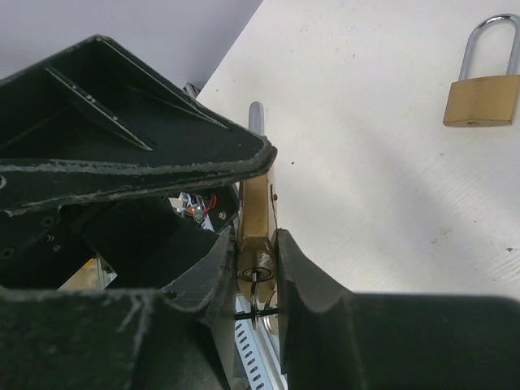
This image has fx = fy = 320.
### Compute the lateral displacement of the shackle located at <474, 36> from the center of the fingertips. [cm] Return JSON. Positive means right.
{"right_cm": 22.5}

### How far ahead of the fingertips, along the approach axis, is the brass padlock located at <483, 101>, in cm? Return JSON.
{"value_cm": 18.0}

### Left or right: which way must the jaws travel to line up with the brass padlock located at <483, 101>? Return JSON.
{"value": "right"}

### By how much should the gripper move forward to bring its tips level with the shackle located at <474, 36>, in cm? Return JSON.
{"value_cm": 25.9}

